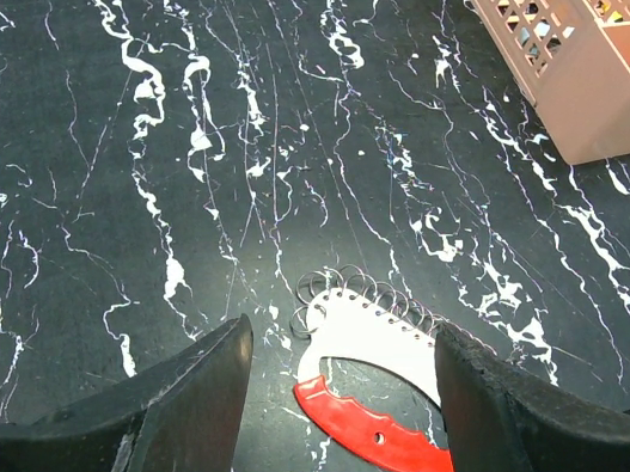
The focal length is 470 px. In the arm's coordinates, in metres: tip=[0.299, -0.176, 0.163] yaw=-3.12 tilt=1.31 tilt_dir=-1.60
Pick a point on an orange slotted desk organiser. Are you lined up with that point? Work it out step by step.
Orange slotted desk organiser: pixel (624, 67)
Going straight down, the gripper lands at: (296, 407)
Offset right in the image ≈ 0.211 m
Offset up in the image ≈ 0.225 m
Image right, in the arm's axes = (cos(yaw), sin(yaw)) = (cos(-3.12), sin(-3.12)) = (-1.000, -0.022)
Image up, in the arm's axes = (-sin(yaw), cos(yaw)) = (0.022, -1.000)
Move = offset right × image right + offset up × image up = 0.211 × (-1.000, -0.022) + 0.225 × (0.022, -1.000) = (-0.206, -0.230) m
New position = tip + move = (0.299, -0.176) + (-0.206, -0.230) = (0.093, -0.406) m
Distance to move = √((-0.206)² + (-0.230)²) = 0.309 m
Lined up (within 0.02 m)? 0.309 ≥ 0.02, so no
